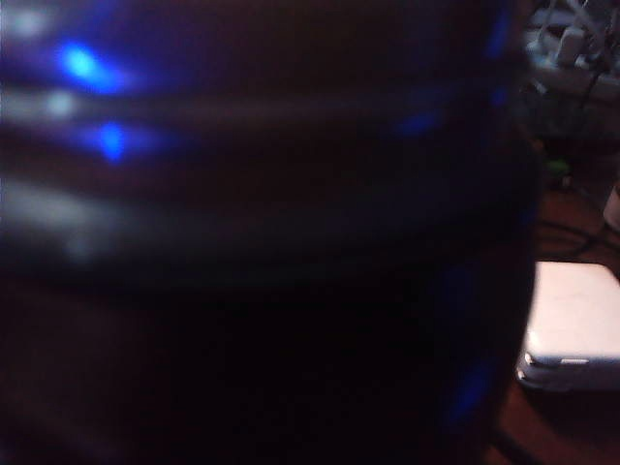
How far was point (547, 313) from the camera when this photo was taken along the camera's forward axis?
0.245 m

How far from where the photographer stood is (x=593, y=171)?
44.8cm

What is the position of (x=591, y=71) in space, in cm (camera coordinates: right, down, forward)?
(39.9, -23.1, 63.9)

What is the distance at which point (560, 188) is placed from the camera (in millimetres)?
420

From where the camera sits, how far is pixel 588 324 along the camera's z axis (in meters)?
0.240

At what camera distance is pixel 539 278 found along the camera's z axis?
269 millimetres

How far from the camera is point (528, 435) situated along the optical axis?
0.213 metres

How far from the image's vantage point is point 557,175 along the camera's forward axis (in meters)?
0.434

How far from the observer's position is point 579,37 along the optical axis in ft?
2.077

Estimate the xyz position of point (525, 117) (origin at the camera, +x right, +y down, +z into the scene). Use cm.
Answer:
(22.2, -12.0, 46.9)

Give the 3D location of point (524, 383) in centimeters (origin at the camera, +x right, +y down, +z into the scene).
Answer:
(11.1, 8.1, 23.5)

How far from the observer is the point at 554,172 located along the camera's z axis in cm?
43.6
